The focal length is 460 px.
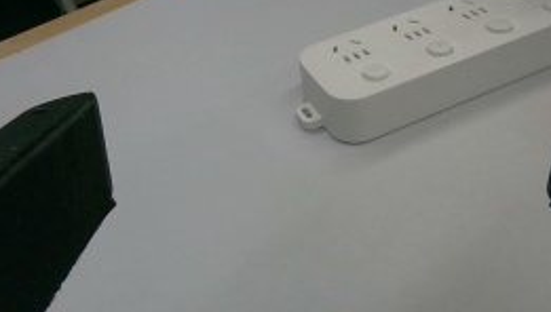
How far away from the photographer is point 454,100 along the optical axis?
0.264m

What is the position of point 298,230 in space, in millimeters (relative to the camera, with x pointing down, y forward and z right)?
(36, 225, 12)

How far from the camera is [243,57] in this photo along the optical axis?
0.359m

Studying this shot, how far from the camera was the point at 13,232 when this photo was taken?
2.65 inches

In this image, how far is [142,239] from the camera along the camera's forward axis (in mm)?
241

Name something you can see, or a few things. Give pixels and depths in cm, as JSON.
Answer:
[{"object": "power strip", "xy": [465, 51], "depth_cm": 25.4}]

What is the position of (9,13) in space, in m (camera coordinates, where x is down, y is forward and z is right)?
(-0.605, 1.949, -1.126)

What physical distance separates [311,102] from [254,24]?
0.501 ft

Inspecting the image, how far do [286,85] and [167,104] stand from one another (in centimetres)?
8.6

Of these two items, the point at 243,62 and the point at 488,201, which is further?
the point at 243,62

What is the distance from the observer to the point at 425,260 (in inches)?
7.85

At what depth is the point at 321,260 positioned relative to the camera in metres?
0.211

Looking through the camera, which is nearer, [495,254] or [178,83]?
[495,254]

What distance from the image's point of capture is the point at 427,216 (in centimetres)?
21.6

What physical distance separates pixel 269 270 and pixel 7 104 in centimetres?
28.4

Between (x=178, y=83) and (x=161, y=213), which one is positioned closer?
(x=161, y=213)

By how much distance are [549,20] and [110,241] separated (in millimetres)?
279

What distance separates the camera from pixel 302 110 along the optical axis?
0.282m
